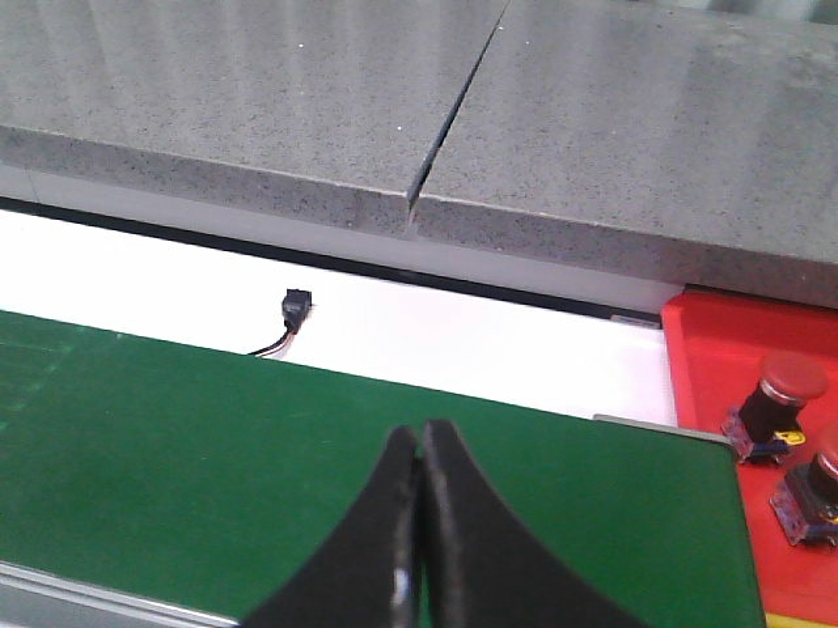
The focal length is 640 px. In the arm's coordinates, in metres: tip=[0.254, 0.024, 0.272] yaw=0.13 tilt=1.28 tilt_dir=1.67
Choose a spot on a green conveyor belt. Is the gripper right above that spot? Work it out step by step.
Green conveyor belt: pixel (178, 474)
Where the gripper would land: below the picture
Offset right in the picture ~ -0.110 m
Offset up in the picture ~ 0.133 m
Picture right, in the arm's axes = (cos(yaw), sin(yaw)) = (cos(0.13), sin(0.13)) = (0.992, 0.130)
Picture up, in the arm's axes = (-sin(yaw), cos(yaw)) = (-0.130, 0.992)
Move = offset right * picture right + offset up * picture up = -0.110 * (0.992, 0.130) + 0.133 * (-0.130, 0.992) = (-0.126, 0.118) m
Goal = tip + move = (0.254, 0.024) + (-0.126, 0.118) = (0.128, 0.142) m
Distance to move = sqrt((-0.126)**2 + 0.118**2) = 0.173 m
Lined up (within 0.02 m)? 0.173 >= 0.02, so no
